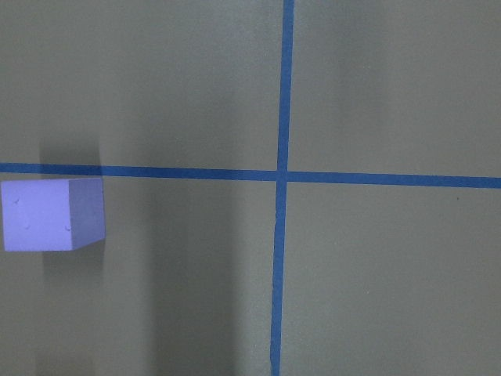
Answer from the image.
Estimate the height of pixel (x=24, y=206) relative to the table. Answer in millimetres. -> 60 millimetres
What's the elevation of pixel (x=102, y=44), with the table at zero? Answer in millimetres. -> 0 millimetres
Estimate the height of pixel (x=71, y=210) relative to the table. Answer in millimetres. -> 57 millimetres
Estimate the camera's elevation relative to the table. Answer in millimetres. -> 351 millimetres
